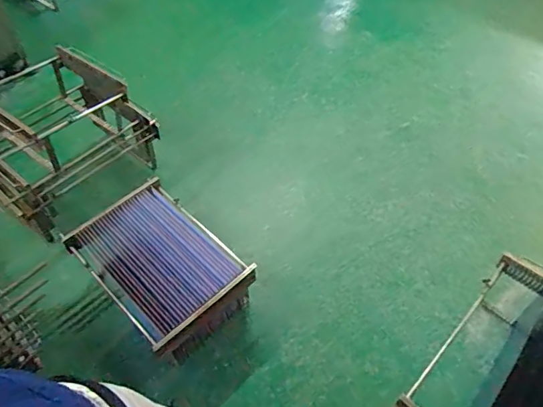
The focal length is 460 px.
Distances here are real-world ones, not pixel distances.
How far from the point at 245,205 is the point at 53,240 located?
0.830 meters

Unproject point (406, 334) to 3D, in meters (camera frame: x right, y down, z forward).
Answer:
(0.499, 0.482, 1.703)

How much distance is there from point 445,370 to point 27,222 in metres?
1.676

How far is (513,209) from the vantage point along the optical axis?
6.944 feet

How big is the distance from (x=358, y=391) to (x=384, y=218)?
0.769m

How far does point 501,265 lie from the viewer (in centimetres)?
163.8

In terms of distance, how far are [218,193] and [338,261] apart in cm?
63.2

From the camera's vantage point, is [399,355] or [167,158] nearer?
[399,355]

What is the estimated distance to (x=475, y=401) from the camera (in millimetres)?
1553

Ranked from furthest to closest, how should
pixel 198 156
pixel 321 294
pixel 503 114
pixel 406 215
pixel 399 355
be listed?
1. pixel 503 114
2. pixel 198 156
3. pixel 406 215
4. pixel 321 294
5. pixel 399 355

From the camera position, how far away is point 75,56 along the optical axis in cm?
217.4

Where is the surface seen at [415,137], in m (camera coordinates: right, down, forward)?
(0.753, -0.344, 2.413)

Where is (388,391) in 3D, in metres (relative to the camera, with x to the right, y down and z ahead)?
(0.404, 0.645, 1.589)

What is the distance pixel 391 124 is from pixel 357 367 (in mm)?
1354

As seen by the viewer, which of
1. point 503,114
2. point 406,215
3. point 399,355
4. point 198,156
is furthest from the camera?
point 503,114

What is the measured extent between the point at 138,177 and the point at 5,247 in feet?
2.203

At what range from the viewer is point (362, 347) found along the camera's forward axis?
5.497ft

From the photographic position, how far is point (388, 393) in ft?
5.206

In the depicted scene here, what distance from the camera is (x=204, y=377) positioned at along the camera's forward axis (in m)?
1.596

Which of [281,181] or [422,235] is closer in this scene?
[422,235]

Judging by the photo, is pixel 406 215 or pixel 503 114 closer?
pixel 406 215

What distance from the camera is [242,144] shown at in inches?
92.15

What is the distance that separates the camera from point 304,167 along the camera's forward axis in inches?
88.60
